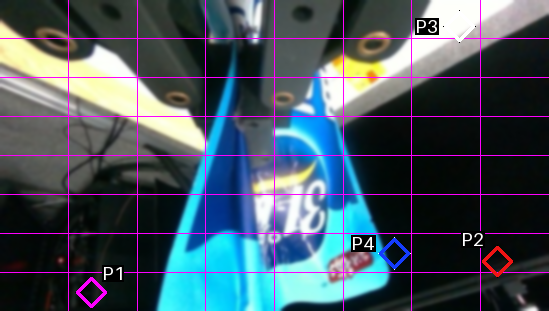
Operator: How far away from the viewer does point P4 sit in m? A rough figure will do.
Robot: Maybe 1.02 m.
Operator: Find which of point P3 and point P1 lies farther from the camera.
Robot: point P1
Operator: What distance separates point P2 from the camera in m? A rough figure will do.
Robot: Close to 0.85 m.
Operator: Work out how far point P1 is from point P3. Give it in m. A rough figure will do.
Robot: Looks like 1.46 m.
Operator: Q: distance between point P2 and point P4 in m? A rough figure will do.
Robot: 0.30 m
